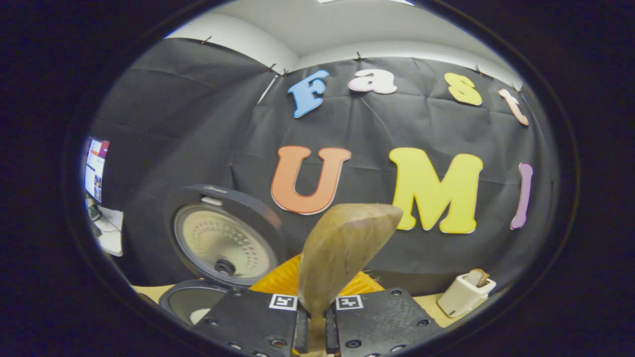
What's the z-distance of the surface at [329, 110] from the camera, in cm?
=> Close to 65.0 centimetres.
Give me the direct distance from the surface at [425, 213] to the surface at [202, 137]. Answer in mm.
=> 1016 millimetres or so.
